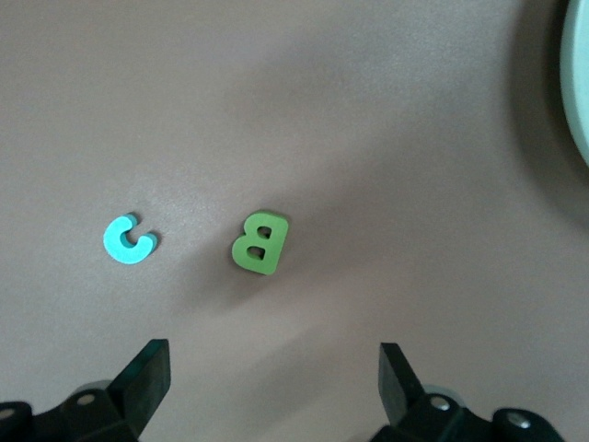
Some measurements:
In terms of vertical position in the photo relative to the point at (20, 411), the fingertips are further up.
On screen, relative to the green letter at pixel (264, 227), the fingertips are lower.
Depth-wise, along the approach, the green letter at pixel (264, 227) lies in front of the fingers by 3.3cm.
